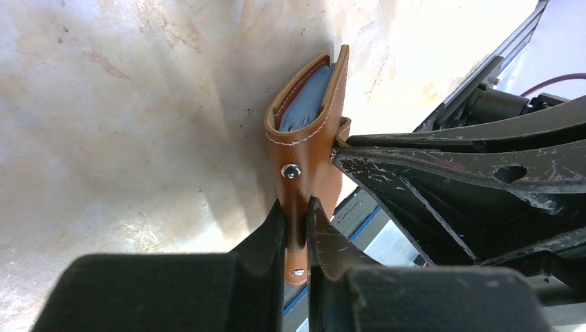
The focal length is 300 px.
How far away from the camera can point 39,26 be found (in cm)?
6.8

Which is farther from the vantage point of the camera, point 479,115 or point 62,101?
point 479,115

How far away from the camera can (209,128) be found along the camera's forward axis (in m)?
0.12

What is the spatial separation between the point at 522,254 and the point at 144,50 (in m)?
0.14

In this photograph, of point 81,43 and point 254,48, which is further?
point 254,48

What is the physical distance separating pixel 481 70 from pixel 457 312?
449mm

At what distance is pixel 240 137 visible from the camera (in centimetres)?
13.1

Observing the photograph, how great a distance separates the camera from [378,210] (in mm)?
324

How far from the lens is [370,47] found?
0.573 feet

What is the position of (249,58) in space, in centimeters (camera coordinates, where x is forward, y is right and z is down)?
(11.5, -1.9, -4.2)

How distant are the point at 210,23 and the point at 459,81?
0.34 m

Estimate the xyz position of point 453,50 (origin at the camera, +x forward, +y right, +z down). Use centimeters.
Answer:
(28.5, 15.0, -11.1)

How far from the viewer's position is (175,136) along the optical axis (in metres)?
0.11

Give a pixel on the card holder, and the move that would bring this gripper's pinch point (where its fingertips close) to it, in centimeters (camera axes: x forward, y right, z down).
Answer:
[307,138], offset (-4.9, 0.3, -2.8)

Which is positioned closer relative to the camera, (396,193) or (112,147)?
(112,147)

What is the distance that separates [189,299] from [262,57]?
0.10 m

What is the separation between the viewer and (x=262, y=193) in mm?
163

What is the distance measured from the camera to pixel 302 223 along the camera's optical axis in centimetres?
12.9
